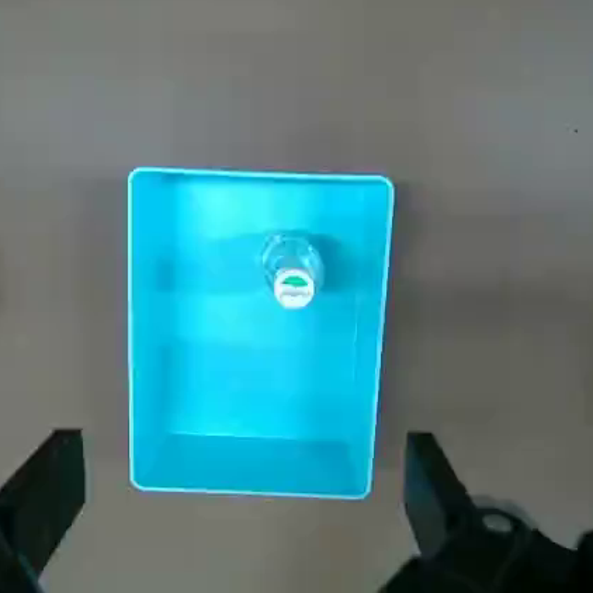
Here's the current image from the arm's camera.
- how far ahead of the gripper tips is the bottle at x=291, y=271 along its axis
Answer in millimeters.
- 279 mm more.
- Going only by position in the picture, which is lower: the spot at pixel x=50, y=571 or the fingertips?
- In the picture, the spot at pixel x=50, y=571 appears lower than the fingertips.
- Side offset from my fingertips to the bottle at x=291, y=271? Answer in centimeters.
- Around 1.5 cm right.
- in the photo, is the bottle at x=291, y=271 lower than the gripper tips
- No.
